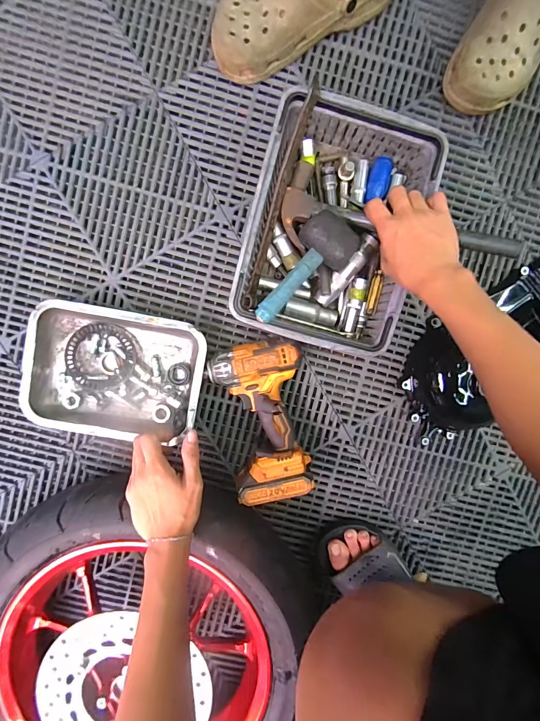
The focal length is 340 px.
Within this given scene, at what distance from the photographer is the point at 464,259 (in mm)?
560

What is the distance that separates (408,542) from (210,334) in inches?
19.48

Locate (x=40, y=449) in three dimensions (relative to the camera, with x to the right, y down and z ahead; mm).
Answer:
(-373, 144, 536)

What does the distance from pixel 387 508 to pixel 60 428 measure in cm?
55.5

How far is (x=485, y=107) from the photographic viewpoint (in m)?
0.512

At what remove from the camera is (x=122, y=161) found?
507 millimetres

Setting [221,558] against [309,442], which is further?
[309,442]

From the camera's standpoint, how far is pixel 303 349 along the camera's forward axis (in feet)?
1.801

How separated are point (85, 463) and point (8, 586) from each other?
176mm

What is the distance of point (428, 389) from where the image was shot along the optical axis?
1.776ft

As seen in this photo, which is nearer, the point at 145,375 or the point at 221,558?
the point at 221,558

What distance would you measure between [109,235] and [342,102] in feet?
1.229

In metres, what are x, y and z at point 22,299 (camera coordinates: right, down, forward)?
(-0.386, -0.095, 0.515)

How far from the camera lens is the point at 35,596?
1.553ft

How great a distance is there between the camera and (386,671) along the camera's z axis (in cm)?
13.4

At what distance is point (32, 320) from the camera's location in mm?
477

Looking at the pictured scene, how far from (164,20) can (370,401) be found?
0.654 meters

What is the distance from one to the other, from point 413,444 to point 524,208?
0.420 metres

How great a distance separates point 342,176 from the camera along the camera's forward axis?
497 millimetres

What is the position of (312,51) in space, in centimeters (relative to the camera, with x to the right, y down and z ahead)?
(6.2, -46.2, 51.2)
